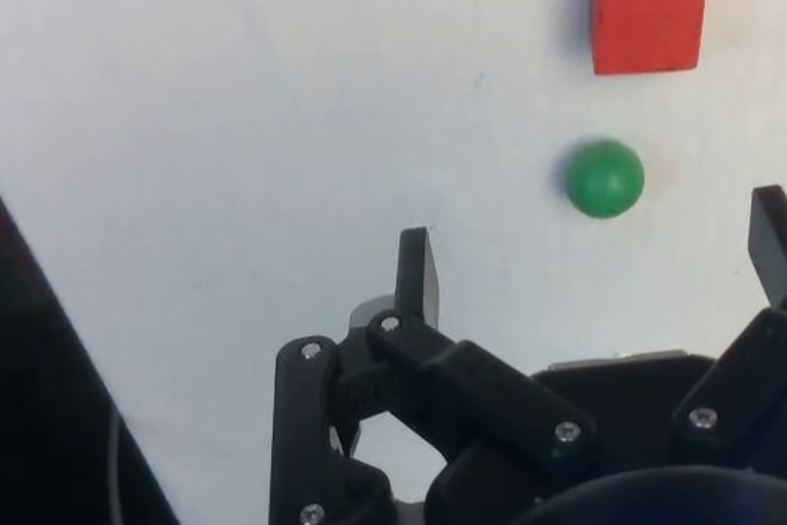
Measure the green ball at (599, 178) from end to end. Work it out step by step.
Actual size ≈ 4.4 cm
Edge pixels: (573, 205), (630, 148)
Apparent size = √((630 − 573)² + (205 − 148)²) = 81 px
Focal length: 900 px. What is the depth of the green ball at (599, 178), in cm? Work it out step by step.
Depth = focal length × actual size / apparent size = 900 × 4.4 / 81 = 48.9 cm
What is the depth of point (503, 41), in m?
0.486
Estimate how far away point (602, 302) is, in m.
0.603
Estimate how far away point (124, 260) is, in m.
0.593
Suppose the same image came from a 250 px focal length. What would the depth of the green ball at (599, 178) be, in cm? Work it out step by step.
Depth = focal length × actual size / apparent size = 250 × 4.4 / 81 = 13.6 cm
